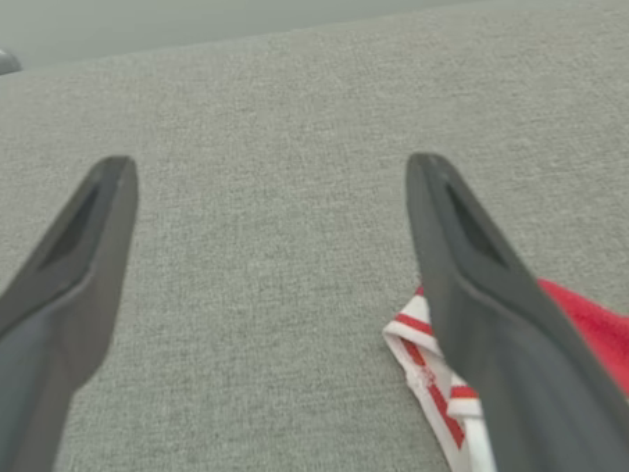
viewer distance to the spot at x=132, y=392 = 24.3 cm
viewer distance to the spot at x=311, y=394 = 23.6 cm
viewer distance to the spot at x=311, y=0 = 63.3 cm
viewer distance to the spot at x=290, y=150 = 31.7 cm
